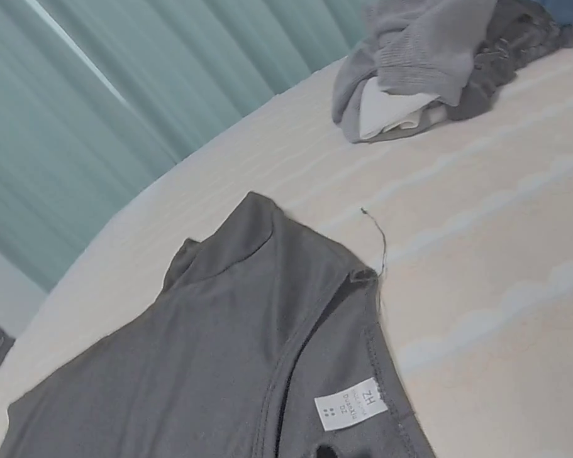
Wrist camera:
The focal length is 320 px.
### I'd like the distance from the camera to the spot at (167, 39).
approx. 139.2 centimetres

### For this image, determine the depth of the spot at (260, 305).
approx. 23.6 centimetres

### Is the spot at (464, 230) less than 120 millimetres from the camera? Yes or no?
no

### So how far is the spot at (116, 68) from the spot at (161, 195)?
approx. 91.6 centimetres

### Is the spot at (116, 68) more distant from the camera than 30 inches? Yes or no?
yes

